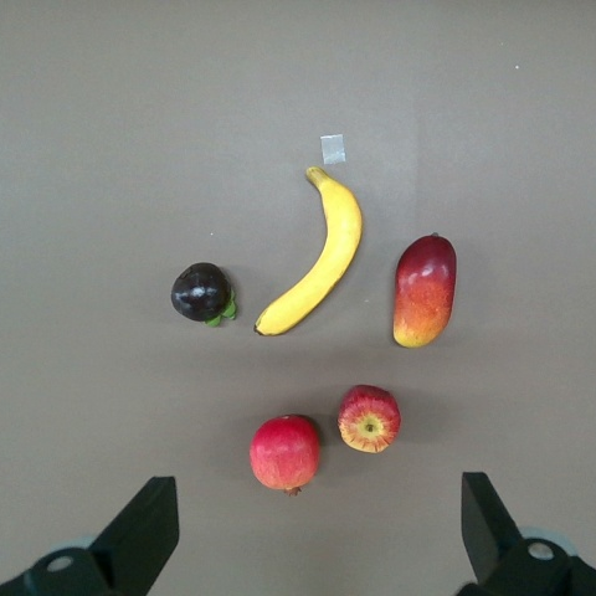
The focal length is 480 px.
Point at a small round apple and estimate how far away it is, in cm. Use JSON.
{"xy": [369, 419], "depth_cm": 50.0}
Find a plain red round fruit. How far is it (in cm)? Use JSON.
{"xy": [283, 447], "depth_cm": 49.9}
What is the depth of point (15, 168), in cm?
52.2
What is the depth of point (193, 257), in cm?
53.5
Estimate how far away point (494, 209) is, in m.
0.527
